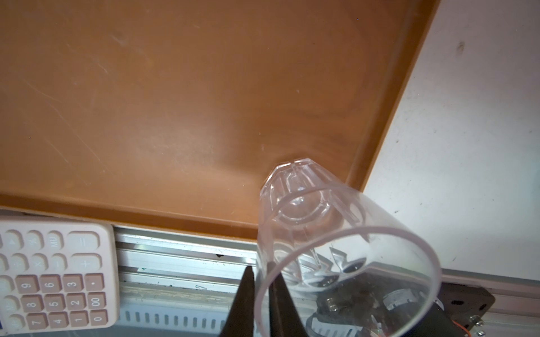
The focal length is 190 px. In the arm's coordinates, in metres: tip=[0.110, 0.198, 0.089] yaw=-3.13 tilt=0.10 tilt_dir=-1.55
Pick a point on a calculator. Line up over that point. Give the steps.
Calculator: pixel (59, 267)
Going straight down, the gripper lands at: (257, 196)
Offset right in the image ≈ -0.175 m
Offset up in the image ≈ -0.056 m
Image right, in the arm's axes = (cos(yaw), sin(yaw)) = (cos(-3.13), sin(-3.13)) = (-1.000, -0.012)
Image up, in the arm's axes = (-sin(yaw), cos(yaw)) = (0.012, -1.000)
Move = offset right * image right + offset up * image up = -0.175 * (-1.000, -0.012) + (-0.056) * (0.012, -1.000) = (0.174, 0.058) m
Target = tip + move = (0.110, 0.198) + (0.174, 0.058) = (0.284, 0.256) m
Distance to move = sqrt(0.174^2 + 0.058^2) = 0.183 m
Lined up already (within 0.02 m)? 0.183 >= 0.02, so no
